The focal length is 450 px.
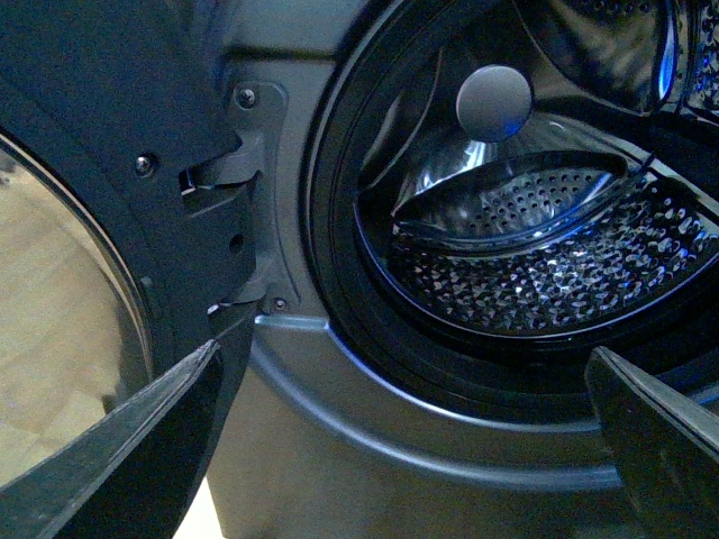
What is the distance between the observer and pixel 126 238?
7.01 inches

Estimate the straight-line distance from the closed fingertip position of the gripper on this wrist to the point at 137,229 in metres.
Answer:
0.135

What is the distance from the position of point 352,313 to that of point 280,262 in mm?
65

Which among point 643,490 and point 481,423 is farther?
point 481,423

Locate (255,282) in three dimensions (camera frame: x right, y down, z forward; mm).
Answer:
(-65, 4, 284)

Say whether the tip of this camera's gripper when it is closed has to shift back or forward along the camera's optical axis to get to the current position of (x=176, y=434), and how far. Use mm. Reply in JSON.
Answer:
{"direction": "back", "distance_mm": 23}

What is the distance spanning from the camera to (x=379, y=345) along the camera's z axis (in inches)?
13.33

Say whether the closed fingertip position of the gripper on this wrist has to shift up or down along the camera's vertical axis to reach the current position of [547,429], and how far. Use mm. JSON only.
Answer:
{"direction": "down", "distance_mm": 109}

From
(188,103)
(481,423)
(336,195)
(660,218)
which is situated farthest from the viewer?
(660,218)

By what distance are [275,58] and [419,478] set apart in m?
0.350

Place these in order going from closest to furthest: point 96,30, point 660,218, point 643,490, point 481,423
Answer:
point 643,490, point 96,30, point 481,423, point 660,218

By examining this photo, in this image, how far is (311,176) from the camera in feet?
0.863

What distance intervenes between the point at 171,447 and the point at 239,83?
0.204 m

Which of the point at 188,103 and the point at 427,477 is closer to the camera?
the point at 188,103

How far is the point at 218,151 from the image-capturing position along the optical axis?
0.714 feet

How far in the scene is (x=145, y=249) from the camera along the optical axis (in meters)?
0.188

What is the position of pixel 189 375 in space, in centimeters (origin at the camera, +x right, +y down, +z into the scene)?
(-3.2, 1.9, 8.3)

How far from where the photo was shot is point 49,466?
0.207ft

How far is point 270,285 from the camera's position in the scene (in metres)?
0.304

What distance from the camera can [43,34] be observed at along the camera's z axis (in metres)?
0.136

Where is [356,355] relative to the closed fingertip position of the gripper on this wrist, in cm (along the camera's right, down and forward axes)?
(-1.2, 4.2, 24.2)

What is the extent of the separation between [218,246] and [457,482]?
0.299 m

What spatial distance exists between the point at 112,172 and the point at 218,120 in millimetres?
63

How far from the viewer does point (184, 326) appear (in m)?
0.224

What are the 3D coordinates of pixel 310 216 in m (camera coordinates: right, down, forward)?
(-0.030, -0.037, 0.279)

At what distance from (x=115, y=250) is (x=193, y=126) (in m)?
0.065

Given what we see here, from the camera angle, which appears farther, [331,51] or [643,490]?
[331,51]
